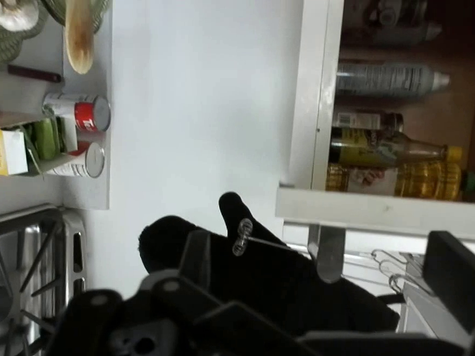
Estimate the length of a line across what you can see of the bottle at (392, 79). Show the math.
True span: about 5.2 cm
Edges: (392, 96), (393, 63)
Span in the image = sqrt((393 - 392)^2 + (96 - 63)^2) = 33 px
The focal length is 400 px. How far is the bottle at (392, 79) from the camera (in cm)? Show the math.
Distance from the camera = focal length * true span / span in the image = 400 * 5.2 / 33 = 63.0 cm
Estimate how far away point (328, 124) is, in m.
0.515
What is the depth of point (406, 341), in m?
0.095
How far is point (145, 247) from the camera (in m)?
0.579
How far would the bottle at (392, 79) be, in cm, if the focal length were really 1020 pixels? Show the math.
Distance from the camera = focal length * true span / span in the image = 1020 * 5.2 / 33 = 160.7 cm
